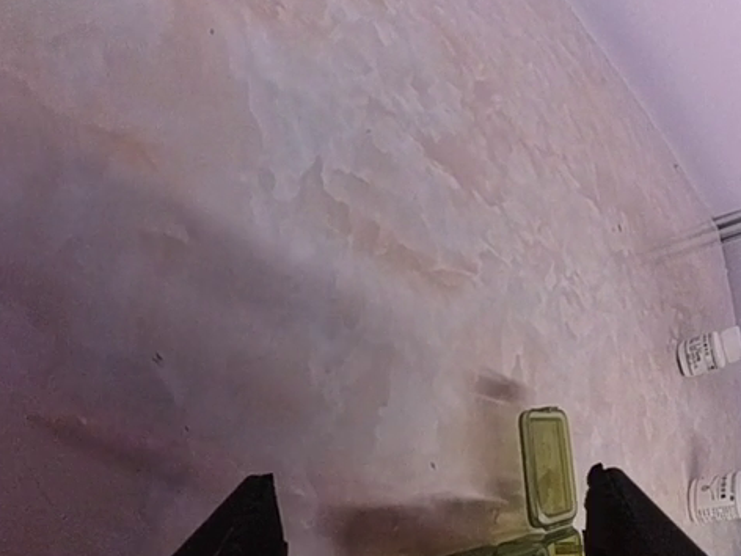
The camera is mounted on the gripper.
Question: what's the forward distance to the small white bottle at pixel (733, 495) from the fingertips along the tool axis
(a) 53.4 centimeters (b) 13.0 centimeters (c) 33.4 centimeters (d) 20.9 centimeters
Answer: (b)

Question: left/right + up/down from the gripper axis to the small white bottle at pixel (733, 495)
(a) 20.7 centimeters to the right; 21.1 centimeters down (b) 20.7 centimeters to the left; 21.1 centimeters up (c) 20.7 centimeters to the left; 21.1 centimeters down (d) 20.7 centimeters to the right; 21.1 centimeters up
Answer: (a)

